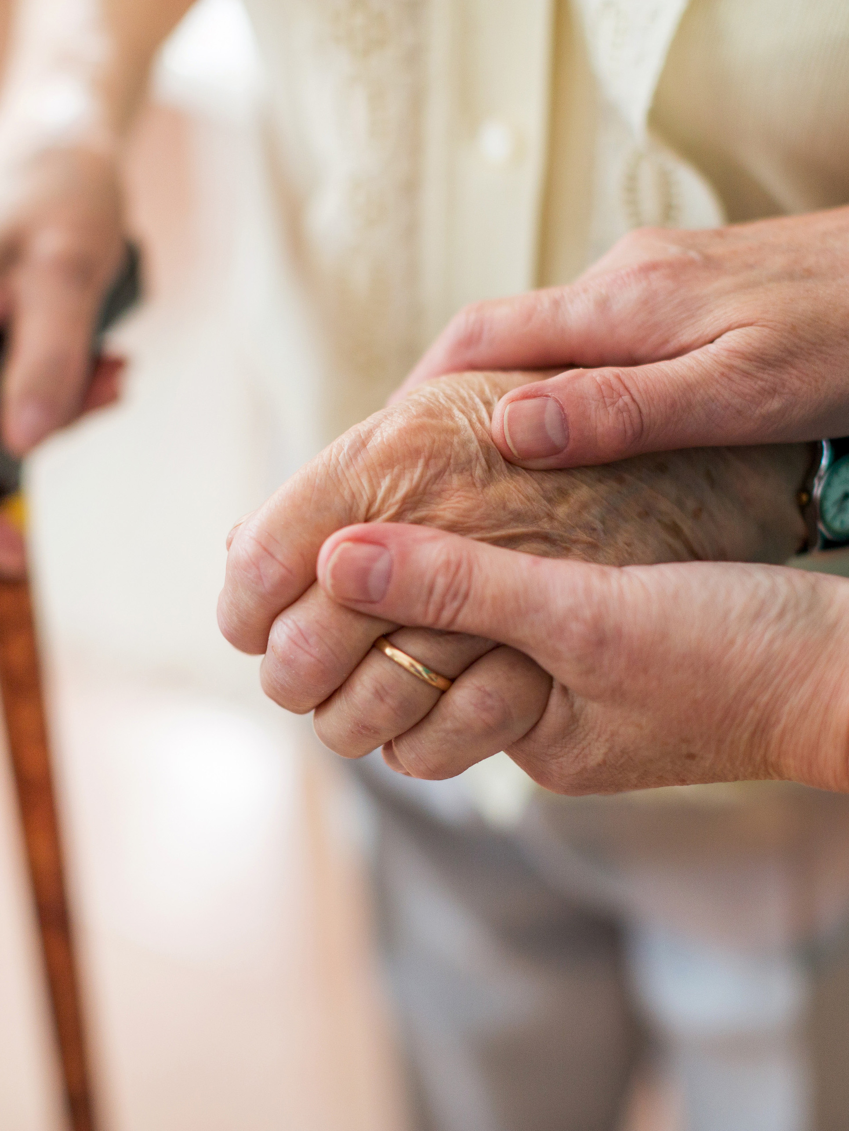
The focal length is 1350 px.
the gold wedding ring depth from viewpoint: 28 centimeters.
